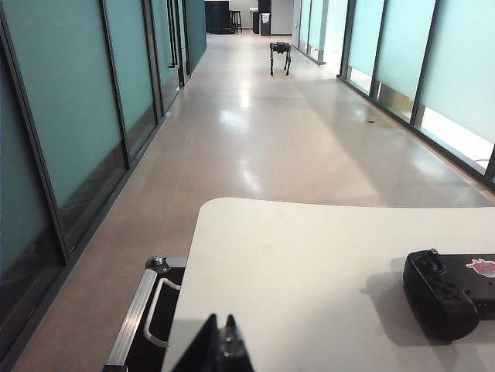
For the remote control at (448,290), what's the left/right correction for the gripper? (in mm) 209 mm right.
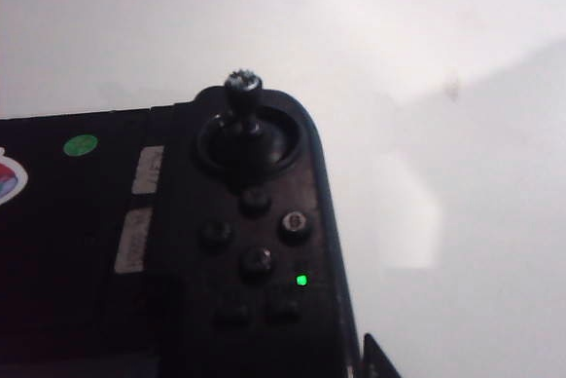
For the joystick at (243,94), what's the left/right correction for the gripper? (in mm) 7 mm left.
